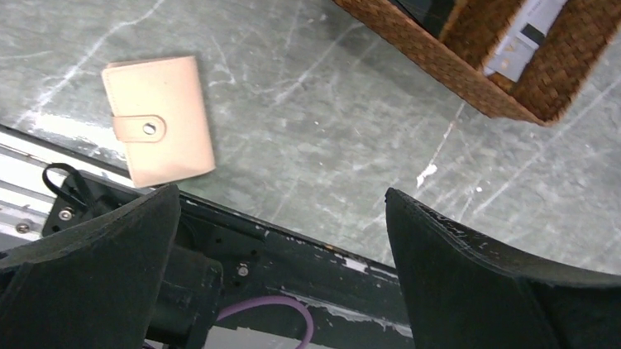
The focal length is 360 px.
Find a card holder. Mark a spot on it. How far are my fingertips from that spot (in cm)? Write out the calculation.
Where the fingertips would meet: pixel (281, 194), depth ≈ 14.9 cm
Card holder: pixel (151, 86), depth ≈ 29.5 cm
Ahead = object depth - fingertip depth = 29.5 - 14.9 = 14.6 cm
Right of the fingertips ≈ -11.3 cm
Down from the fingertips ≈ -7.2 cm
Straight-line distance = √(ahead² + right² + down²) = √(14.6² + (-11.3)² + (-7.2)²) = 19.8 cm
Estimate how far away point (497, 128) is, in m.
0.43
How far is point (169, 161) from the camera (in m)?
0.32
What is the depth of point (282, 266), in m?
0.40
